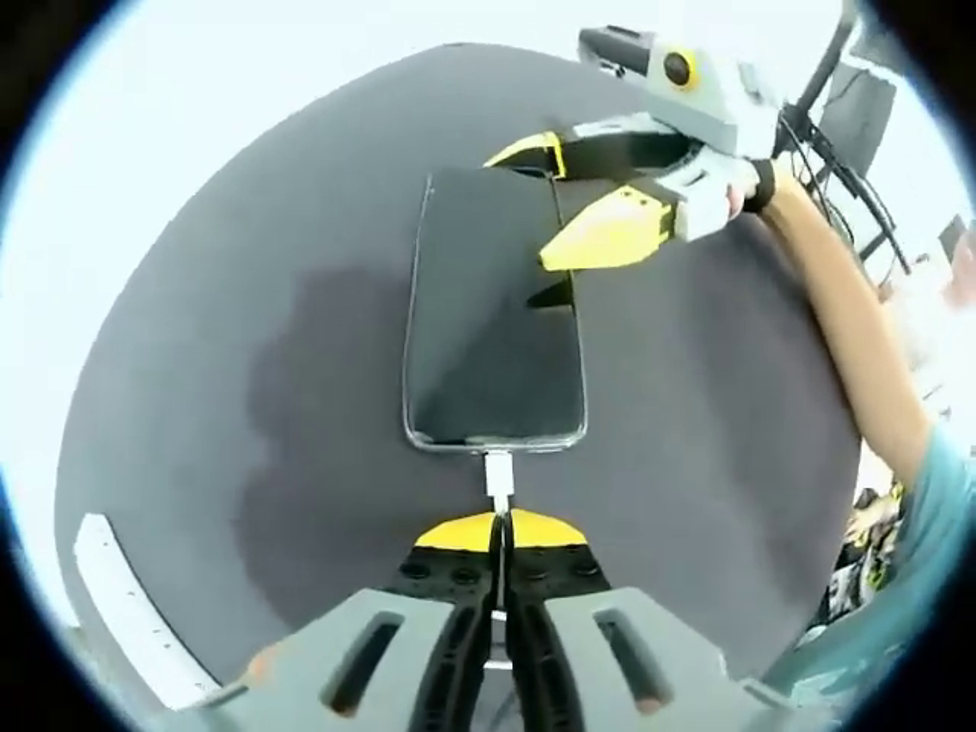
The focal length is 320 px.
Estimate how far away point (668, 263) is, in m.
0.179
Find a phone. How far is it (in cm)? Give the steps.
Location: (493, 359)
Endpoints: (410, 309), (575, 309)
Size in the image = 575 − 410 = 165 px
Physical size ≈ 7.6 cm
Depth = focal length × physical size / size in the image = 320 × 7.6 / 165 = 14.7 cm
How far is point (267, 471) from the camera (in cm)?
12.6
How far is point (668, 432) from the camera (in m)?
0.145
